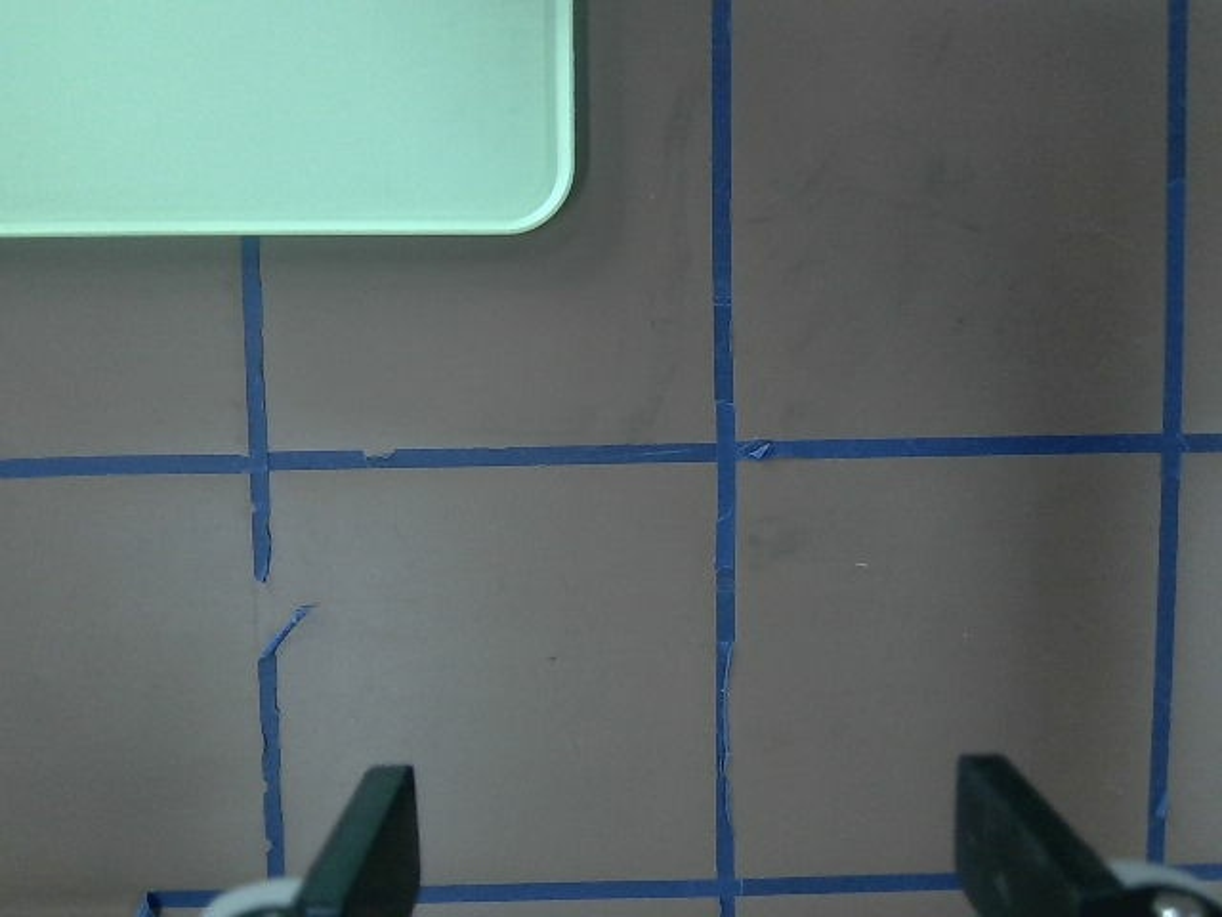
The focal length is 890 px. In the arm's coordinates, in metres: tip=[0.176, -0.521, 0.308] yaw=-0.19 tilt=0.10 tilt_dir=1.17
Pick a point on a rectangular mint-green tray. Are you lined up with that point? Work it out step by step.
Rectangular mint-green tray: at (159, 115)
Going straight down, the gripper lands at: (632, 566)
Gap right in the image ≈ -0.232 m
Gap up in the image ≈ 0.233 m
Image right, in the arm's axes = (cos(yaw), sin(yaw)) = (cos(-0.19), sin(-0.19)) = (0.982, -0.189)
Image up, in the arm's axes = (-sin(yaw), cos(yaw)) = (0.189, 0.982)
Move = gap right × image right + gap up × image up = -0.232 × (0.982, -0.189) + 0.233 × (0.189, 0.982) = (-0.184, 0.273) m
Target = tip + move = (0.176, -0.521) + (-0.184, 0.273) = (-0.008, -0.248) m
Distance to move = √((-0.184)² + 0.273²) = 0.329 m
Lined up (within 0.02 m)? 0.329 ≥ 0.02, so no
